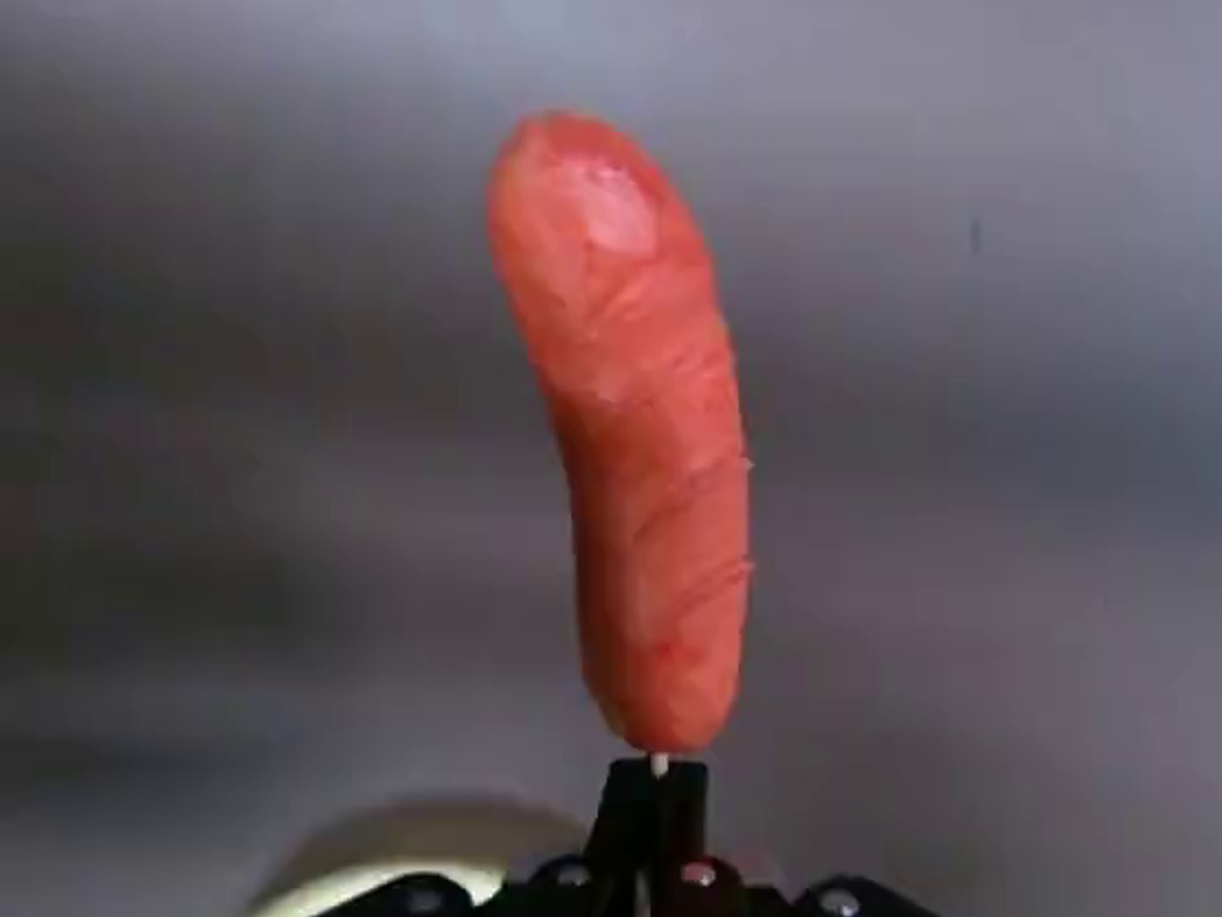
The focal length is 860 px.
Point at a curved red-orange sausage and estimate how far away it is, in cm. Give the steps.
Position in the image: (638, 432)
Edge pixels: (572, 115), (709, 742)
Size in pixels = sqrt((709 - 572)**2 + (742 - 115)**2) = 642 px
Real size ~ 8.7 cm
Depth = focal length * real size / size in pixels = 860 * 8.7 / 642 = 11.7 cm
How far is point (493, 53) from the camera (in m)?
0.27
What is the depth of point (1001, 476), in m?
0.30
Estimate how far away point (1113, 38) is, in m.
0.27
